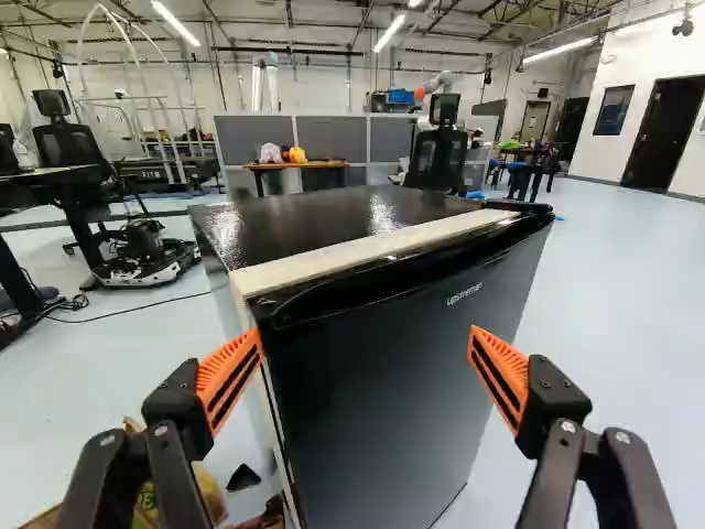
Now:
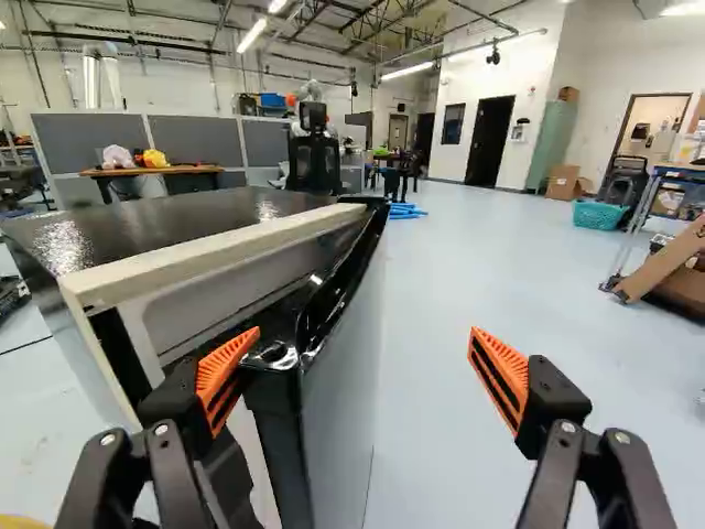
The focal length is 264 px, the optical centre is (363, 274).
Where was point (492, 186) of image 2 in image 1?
[663, 191]
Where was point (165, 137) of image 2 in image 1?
[307, 135]
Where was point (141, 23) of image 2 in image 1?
[297, 34]
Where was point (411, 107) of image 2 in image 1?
[556, 91]
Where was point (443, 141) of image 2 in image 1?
[596, 131]
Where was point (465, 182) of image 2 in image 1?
[622, 183]
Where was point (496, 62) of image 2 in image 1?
[687, 33]
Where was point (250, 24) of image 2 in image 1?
[388, 22]
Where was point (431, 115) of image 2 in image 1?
[582, 100]
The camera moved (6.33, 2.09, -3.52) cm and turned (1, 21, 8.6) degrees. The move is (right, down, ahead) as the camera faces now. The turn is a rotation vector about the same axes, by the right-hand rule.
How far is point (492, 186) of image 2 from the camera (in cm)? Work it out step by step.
Same point in image 1: (663, 191)
Lens distortion: too large to triangulate
Depth by eye ≈ 647.0 cm
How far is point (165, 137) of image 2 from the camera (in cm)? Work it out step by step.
Same point in image 1: (307, 135)
Lens distortion: small
Without the rotation = (307, 135) rotated by (-1, -21, -8.6) degrees = (168, 136)
Disparity in x = 168 - 165 = 3 px, too small to triangulate
Depth by eye ≈ 228.5 cm
